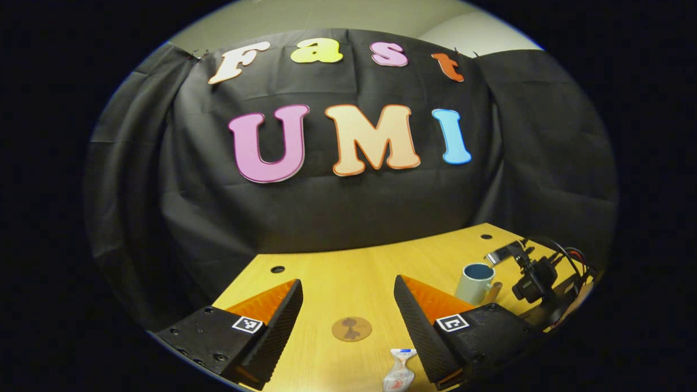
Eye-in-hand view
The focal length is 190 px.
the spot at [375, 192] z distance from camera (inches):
26.2
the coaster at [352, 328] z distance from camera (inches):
10.9
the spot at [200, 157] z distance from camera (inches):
20.8
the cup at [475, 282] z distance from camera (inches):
9.5
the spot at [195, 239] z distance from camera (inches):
21.2
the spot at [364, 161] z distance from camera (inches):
25.2
